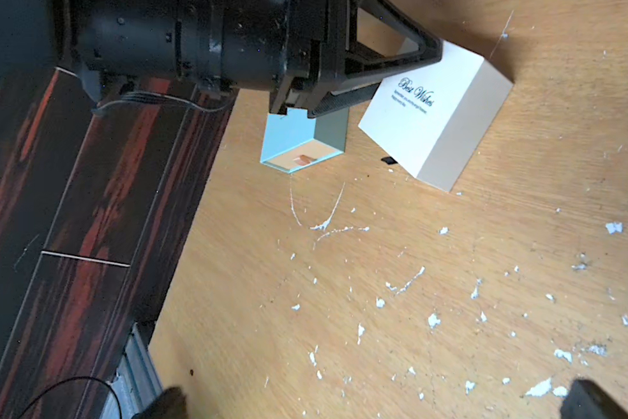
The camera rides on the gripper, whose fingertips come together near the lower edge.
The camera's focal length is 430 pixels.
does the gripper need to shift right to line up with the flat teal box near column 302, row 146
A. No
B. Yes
A
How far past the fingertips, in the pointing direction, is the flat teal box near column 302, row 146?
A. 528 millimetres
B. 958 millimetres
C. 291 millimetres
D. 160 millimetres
C
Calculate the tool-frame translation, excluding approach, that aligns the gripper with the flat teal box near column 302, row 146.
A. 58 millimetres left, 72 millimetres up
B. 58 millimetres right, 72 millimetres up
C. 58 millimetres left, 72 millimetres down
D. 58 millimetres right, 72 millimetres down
C
